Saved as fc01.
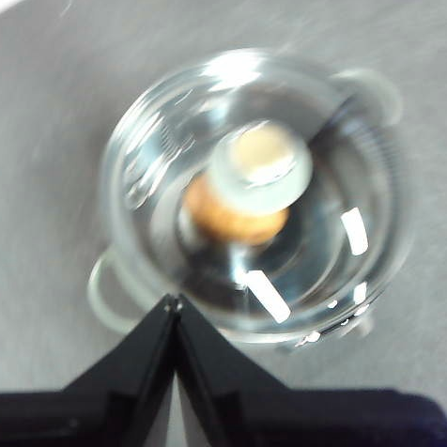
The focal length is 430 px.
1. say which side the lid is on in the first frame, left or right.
right
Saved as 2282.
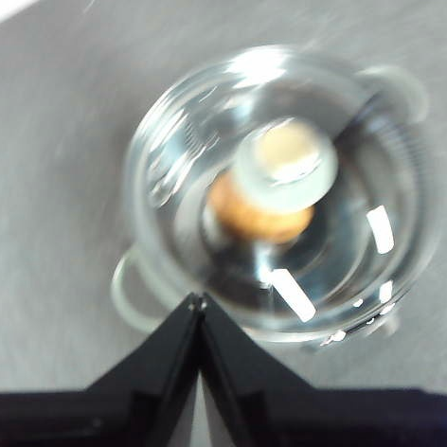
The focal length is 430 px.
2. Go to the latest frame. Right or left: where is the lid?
right
